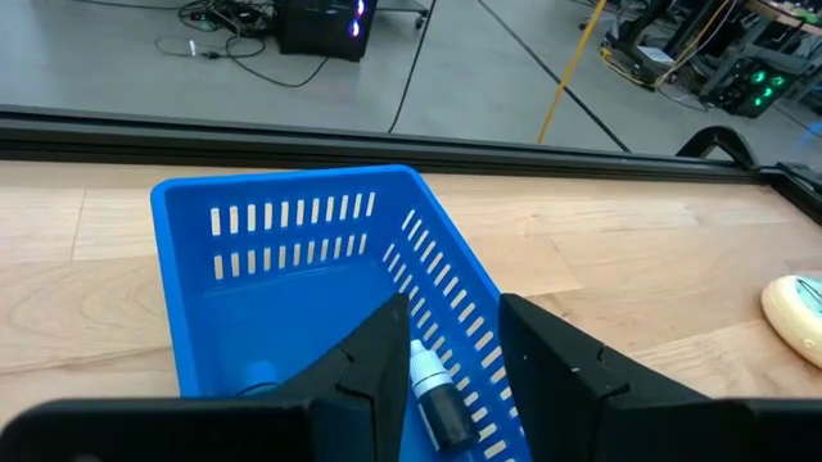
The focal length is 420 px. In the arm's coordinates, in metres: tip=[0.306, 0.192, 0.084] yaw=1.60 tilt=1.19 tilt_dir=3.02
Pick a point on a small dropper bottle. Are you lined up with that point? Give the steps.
Small dropper bottle: pixel (437, 390)
Where the gripper would land, going straight down: (360, 432)
Gap right in the picture ~ 0.026 m
Gap up in the picture ~ 0.014 m
Picture right, in the arm's axes = (cos(yaw), sin(yaw)) = (cos(1.60), sin(1.60)) = (-0.029, 1.000)
Picture up, in the arm's axes = (-sin(yaw), cos(yaw)) = (-1.000, -0.029)
Move = gap right * picture right + gap up * picture up = 0.026 * (-0.029, 1.000) + 0.014 * (-1.000, -0.029) = (-0.015, 0.026) m
Target = tip + move = (0.306, 0.192) + (-0.015, 0.026) = (0.291, 0.218) m
Length of the move = sqrt((-0.015)**2 + 0.026**2) = 0.030 m
Lined up (within 0.02 m)? 0.030 >= 0.02, so no
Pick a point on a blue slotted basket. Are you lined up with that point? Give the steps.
Blue slotted basket: pixel (323, 282)
Where the gripper would land, going straight down: (360, 432)
Gap right in the picture ~ -0.027 m
Gap up in the picture ~ 0.070 m
Picture right, in the arm's axes = (cos(yaw), sin(yaw)) = (cos(1.60), sin(1.60)) = (-0.029, 1.000)
Picture up, in the arm's axes = (-sin(yaw), cos(yaw)) = (-1.000, -0.029)
Move = gap right * picture right + gap up * picture up = -0.027 * (-0.029, 1.000) + 0.070 * (-1.000, -0.029) = (-0.069, -0.029) m
Target = tip + move = (0.306, 0.192) + (-0.069, -0.029) = (0.237, 0.163) m
Length of the move = sqrt((-0.069)**2 + (-0.029)**2) = 0.075 m
Lined up (within 0.02 m)? 0.075 >= 0.02, so no
